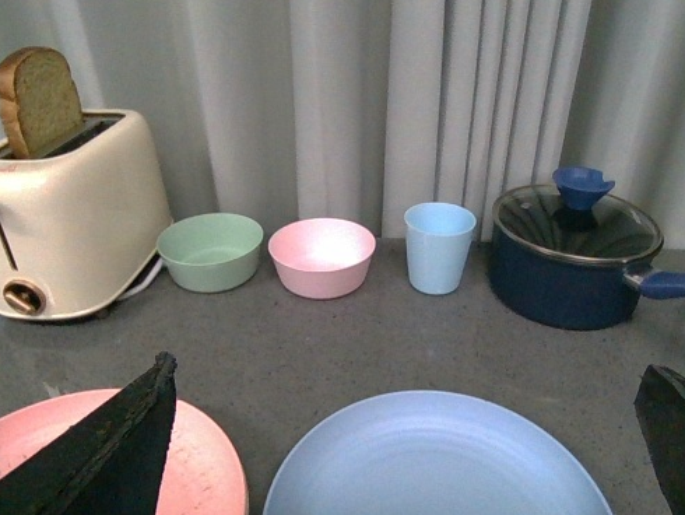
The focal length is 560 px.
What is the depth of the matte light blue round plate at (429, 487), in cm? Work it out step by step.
Physical size ≈ 21.3 cm
Opposite edges: (271, 487), (597, 487)
Size in pixels = 597 - 271 = 326 px
Distance from the camera = focal length × physical size / size in pixels = 560 × 21.3 / 326 = 36.6 cm
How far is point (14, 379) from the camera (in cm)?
48.1
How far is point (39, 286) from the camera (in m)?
0.497
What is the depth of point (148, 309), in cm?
56.5
